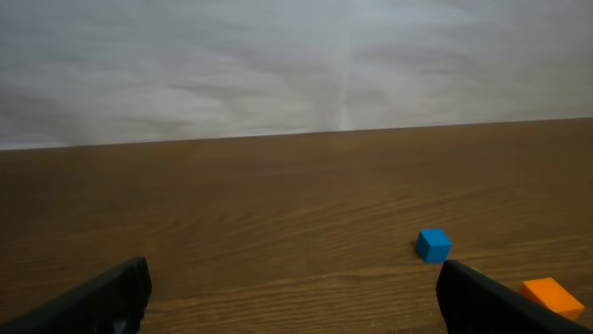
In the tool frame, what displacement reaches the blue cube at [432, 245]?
14.8 centimeters to the right / 15.6 centimeters down / 20.3 centimeters forward
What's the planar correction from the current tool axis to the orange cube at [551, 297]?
18.7 centimeters to the right / 10.8 centimeters down
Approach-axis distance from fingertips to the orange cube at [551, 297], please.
9.5 centimeters
